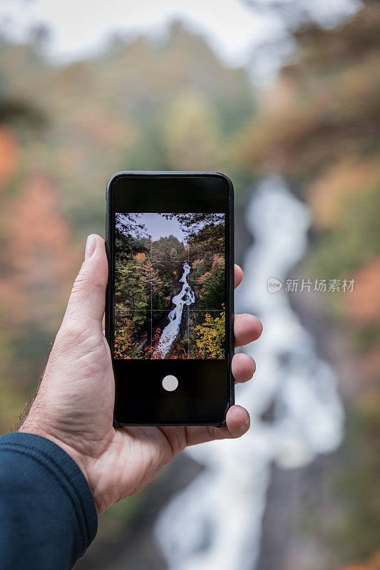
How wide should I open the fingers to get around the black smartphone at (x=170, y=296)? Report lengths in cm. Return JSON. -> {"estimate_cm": 7.1}
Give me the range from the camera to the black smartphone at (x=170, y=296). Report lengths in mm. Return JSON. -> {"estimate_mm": 381}
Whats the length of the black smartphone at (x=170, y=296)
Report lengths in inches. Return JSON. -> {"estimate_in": 5.7}
